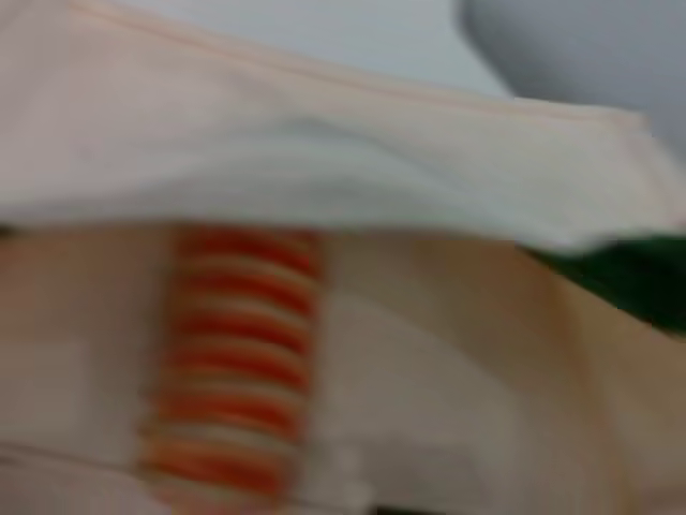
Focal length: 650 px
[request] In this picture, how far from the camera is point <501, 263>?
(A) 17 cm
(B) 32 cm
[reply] (B) 32 cm
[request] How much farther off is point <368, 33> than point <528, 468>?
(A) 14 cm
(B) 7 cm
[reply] (A) 14 cm
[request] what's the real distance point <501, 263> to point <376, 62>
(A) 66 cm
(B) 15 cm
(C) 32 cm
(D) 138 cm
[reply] (B) 15 cm
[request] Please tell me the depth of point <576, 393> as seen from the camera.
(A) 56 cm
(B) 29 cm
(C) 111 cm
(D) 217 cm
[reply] (B) 29 cm
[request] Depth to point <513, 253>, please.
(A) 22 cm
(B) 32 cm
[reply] (B) 32 cm
